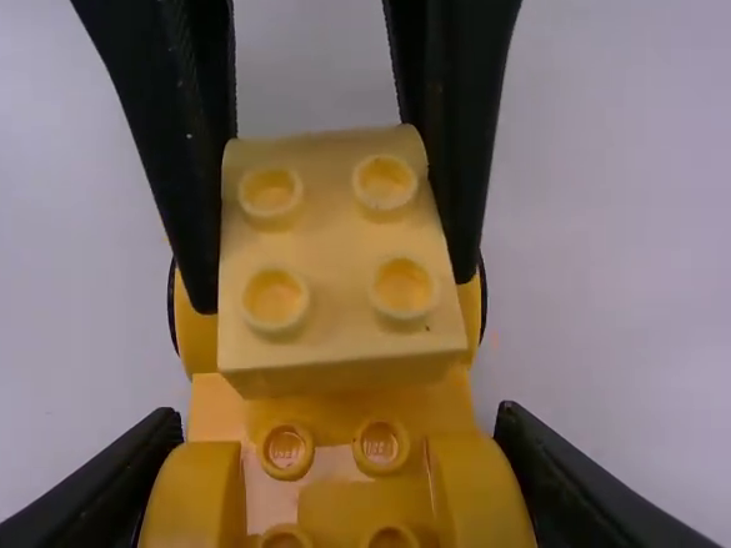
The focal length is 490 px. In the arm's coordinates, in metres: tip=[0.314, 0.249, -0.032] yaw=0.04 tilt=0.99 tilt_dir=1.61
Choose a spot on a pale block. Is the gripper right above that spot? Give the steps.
Pale block: at (338, 249)
Going straight down, the gripper lands at: (336, 433)
Error right in the image ≈ 0.001 m
Error up in the image ≈ 0.020 m
Image right, in the arm's axes = (cos(yaw), sin(yaw)) = (cos(0.04), sin(0.04)) = (0.999, 0.040)
Image up, in the arm's axes = (-sin(yaw), cos(yaw)) = (-0.040, 0.999)
Move = error right × image right + error up × image up = 0.001 × (0.999, 0.040) + 0.020 × (-0.040, 0.999) = (0.000, 0.020) m
Target = tip + move = (0.314, 0.249) + (0.000, 0.020) = (0.314, 0.269) m
Distance to move = √(0.000² + 0.020²) = 0.02000 m
Lined up (within 0.02 m)? 0.02000 ≥ 0.02, so no
